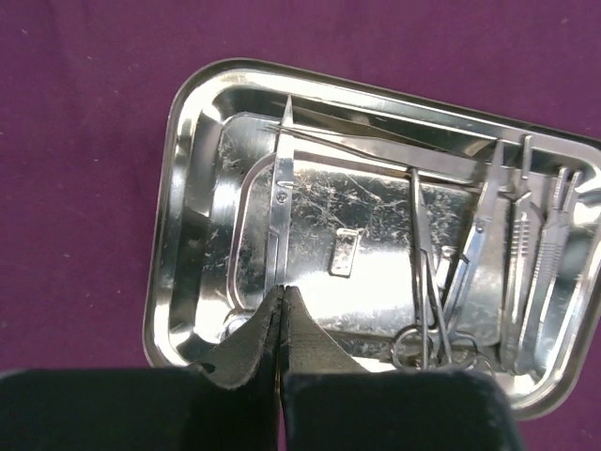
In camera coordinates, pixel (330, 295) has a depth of 0.195 metres.
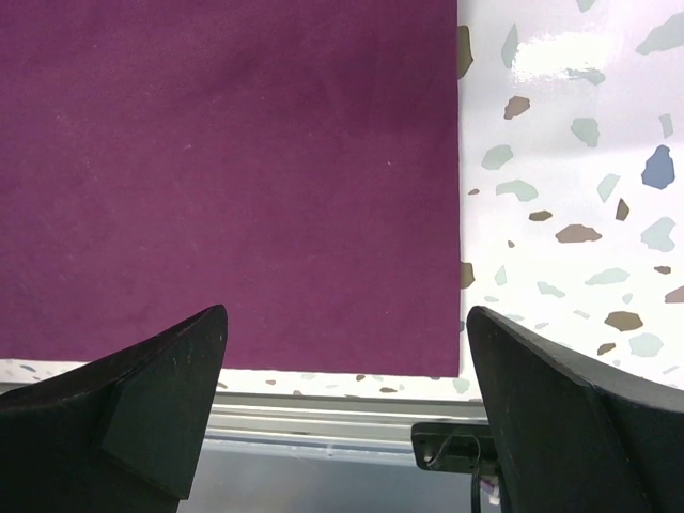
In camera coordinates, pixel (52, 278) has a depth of 0.299 metres.
